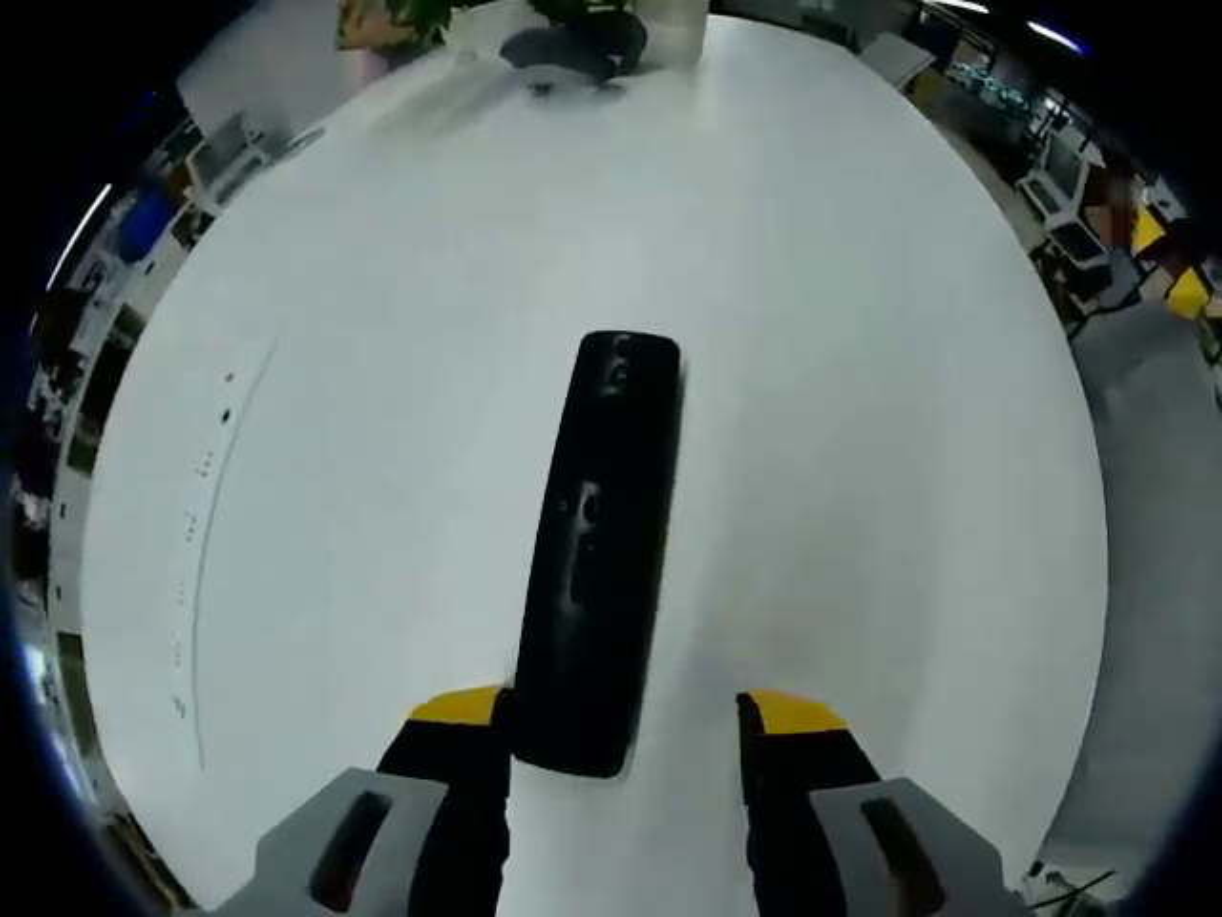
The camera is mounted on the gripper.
Grasp planning: width of the black remote? (in cm) Just the number. Answer: 3.9
Estimate how far from the lens the black remote is. (in cm) Just the number. Answer: 12.2
